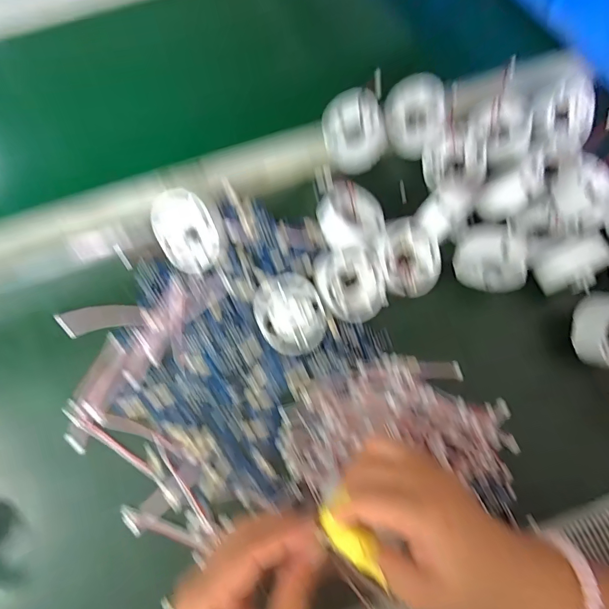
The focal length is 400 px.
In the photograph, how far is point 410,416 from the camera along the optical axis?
0.316 m

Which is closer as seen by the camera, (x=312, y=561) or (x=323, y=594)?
(x=312, y=561)

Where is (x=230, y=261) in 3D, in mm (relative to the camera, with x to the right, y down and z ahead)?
(-67, -38, 355)

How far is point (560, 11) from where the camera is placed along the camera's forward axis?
43.6 centimetres

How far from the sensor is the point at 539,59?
0.467 metres

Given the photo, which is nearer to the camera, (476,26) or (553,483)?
(553,483)

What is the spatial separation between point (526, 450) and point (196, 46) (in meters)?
0.813

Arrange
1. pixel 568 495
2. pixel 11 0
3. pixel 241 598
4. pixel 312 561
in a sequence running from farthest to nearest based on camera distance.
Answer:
pixel 11 0
pixel 568 495
pixel 312 561
pixel 241 598

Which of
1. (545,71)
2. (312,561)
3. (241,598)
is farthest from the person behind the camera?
(545,71)

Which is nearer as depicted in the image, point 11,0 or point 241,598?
point 241,598

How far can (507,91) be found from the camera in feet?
1.277

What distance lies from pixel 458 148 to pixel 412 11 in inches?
15.17

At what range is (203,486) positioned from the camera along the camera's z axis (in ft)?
0.992

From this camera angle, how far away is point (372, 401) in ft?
1.059

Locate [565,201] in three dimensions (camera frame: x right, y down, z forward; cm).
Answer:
(22.2, -8.7, 35.1)

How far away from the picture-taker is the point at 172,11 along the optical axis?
0.693 m

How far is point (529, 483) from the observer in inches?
16.12

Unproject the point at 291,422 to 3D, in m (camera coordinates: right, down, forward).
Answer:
(-0.011, 0.096, 0.322)

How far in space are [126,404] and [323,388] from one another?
0.162 metres

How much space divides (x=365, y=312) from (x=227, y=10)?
0.661 metres

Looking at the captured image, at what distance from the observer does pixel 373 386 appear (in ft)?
1.079

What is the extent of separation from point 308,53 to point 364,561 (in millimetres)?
795

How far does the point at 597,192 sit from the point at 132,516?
1.515 ft
